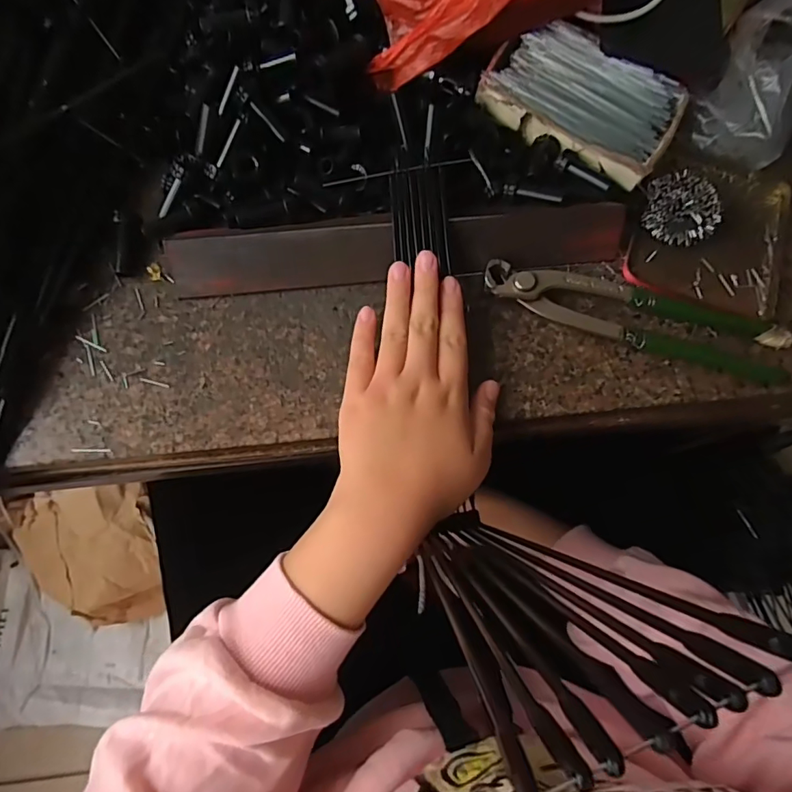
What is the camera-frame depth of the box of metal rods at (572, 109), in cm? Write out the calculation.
Edges: (497, 52), (667, 149)
Physical size across the line of sight ≈ 13.2 cm
Size in pixels = √((667 - 497)² + (149 - 52)²) = 196 px
Focal length ≈ 500 px
Depth = focal length · physical size / size in pixels = 500 · 13.2 / 196 = 33.7 cm
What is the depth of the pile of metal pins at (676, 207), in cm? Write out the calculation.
Edges: (640, 218), (722, 218)
Physical size across the line of sight ≈ 5.6 cm
Size in pixels = 722 - 640 = 82 px
Depth = focal length · physical size / size in pixels = 500 · 5.6 / 82 = 34.1 cm
